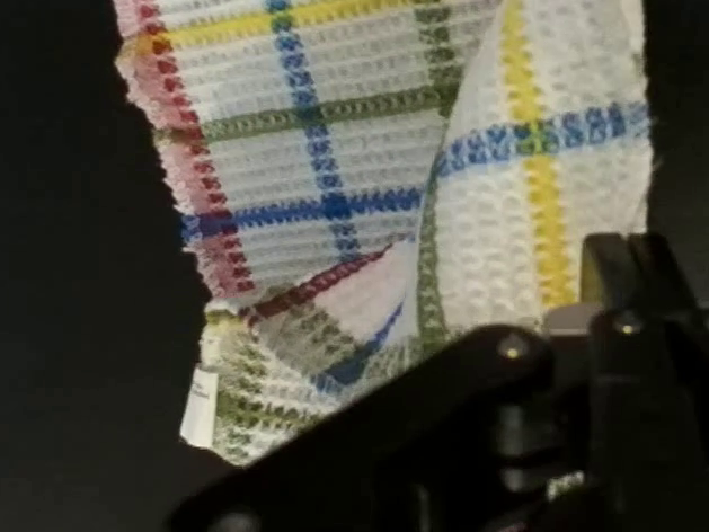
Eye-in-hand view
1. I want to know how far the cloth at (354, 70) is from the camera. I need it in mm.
The cloth at (354, 70) sits about 223 millimeters away.
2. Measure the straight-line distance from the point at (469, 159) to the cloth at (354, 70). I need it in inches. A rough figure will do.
My estimate is 2 inches.
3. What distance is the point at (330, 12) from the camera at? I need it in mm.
219 millimeters or so.
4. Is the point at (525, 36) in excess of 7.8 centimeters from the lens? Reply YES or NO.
YES
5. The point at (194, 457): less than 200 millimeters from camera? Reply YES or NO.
NO
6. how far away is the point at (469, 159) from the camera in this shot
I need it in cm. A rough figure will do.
18 centimeters from the camera.
